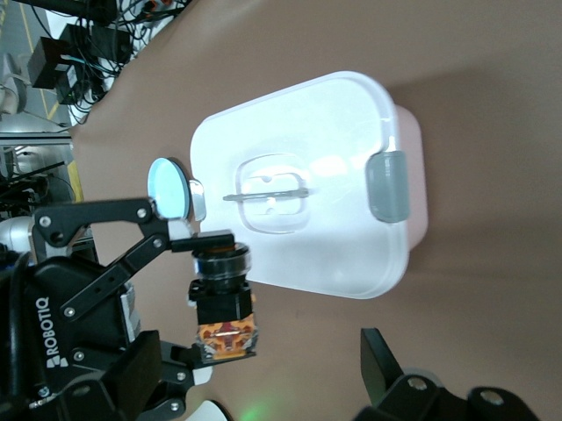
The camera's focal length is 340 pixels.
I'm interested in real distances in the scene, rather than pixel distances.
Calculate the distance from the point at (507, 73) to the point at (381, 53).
155mm.

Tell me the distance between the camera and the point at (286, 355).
673mm.

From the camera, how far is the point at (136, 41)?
878mm.

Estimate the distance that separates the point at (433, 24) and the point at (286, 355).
602mm.

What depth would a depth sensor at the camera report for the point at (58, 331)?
183mm.

